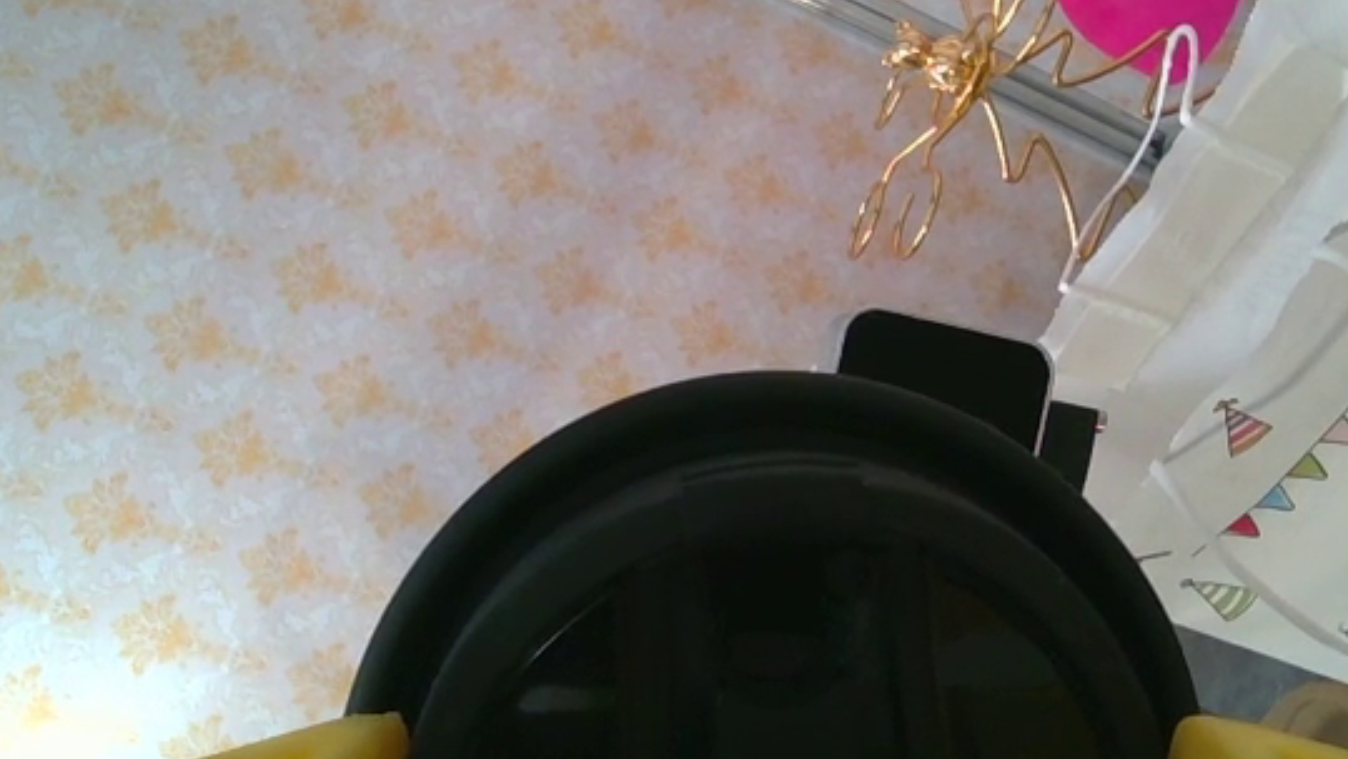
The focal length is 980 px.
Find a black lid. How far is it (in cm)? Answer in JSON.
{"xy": [772, 717], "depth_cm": 8.5}
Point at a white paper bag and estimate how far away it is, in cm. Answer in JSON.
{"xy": [1324, 339], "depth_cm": 27.9}
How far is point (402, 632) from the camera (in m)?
0.097
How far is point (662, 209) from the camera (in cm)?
83.7
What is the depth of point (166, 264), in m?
0.730
